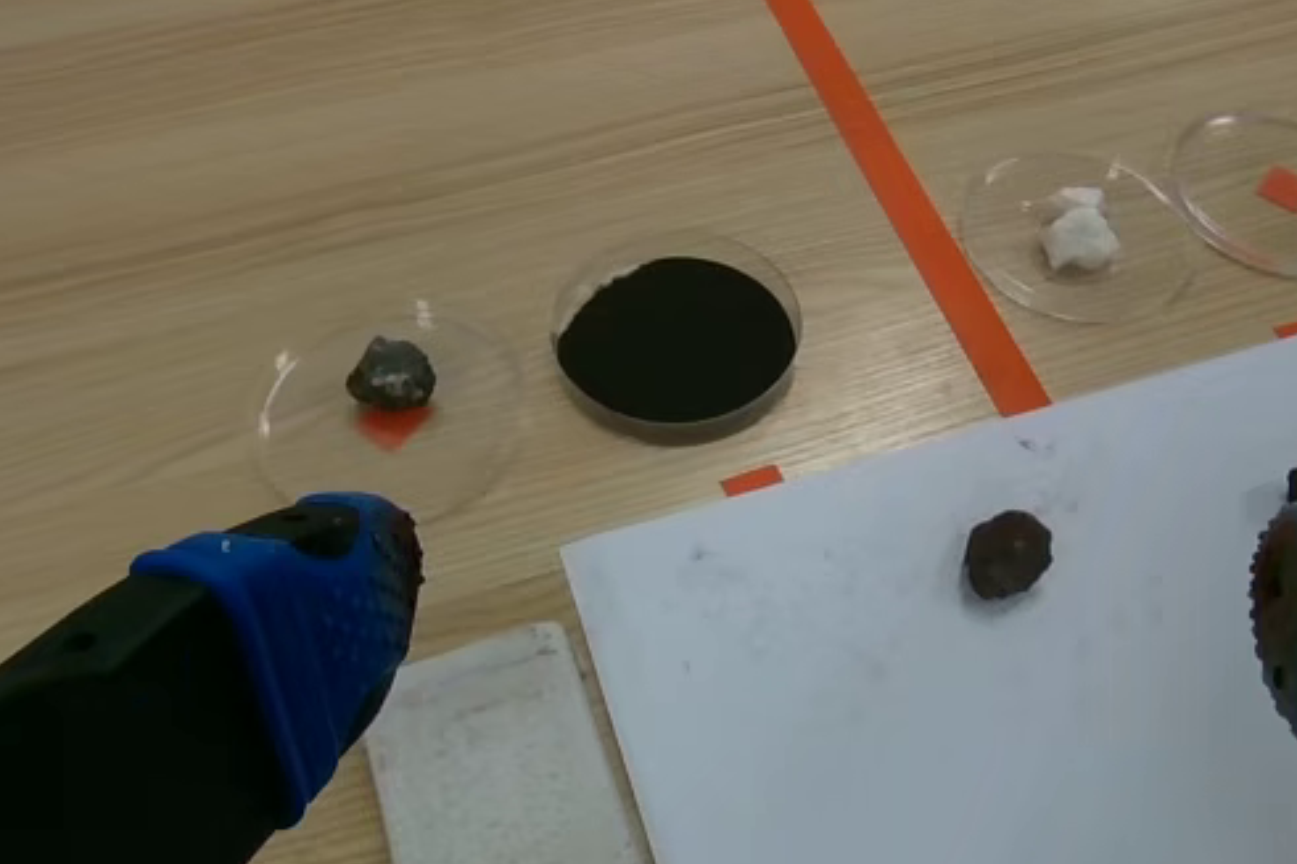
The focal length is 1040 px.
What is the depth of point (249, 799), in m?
0.089
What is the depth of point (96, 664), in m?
0.072
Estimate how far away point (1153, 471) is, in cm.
35.5
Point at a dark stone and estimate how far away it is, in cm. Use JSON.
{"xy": [1007, 558], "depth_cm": 31.8}
